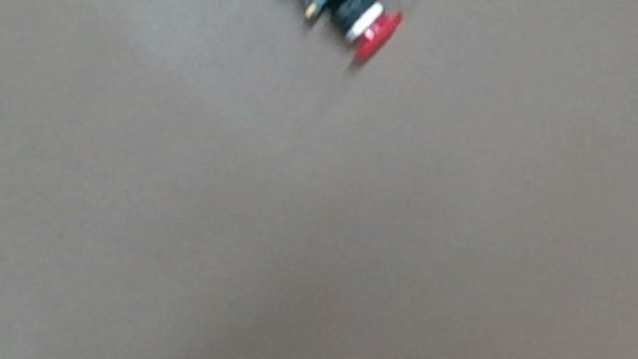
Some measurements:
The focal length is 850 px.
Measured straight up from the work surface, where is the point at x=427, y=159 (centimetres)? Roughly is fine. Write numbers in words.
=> zero centimetres
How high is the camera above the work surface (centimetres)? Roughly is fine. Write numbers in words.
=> fifty-four centimetres
